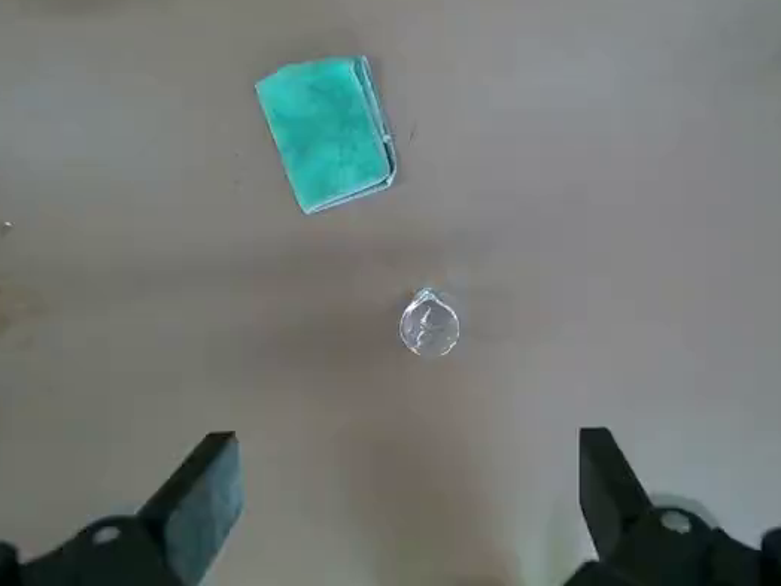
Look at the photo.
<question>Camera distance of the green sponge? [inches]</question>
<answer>Approx. 23.7 in</answer>
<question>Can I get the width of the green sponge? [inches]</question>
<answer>Approx. 4.6 in</answer>
